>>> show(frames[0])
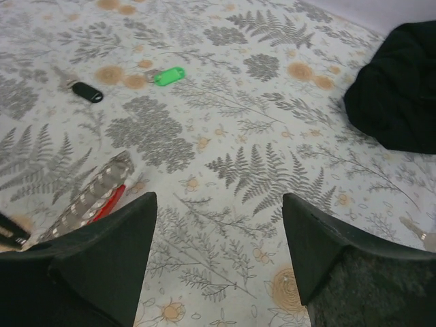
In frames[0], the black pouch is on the right.
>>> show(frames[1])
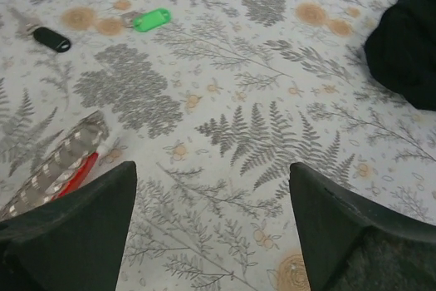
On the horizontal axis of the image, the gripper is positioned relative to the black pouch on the left.
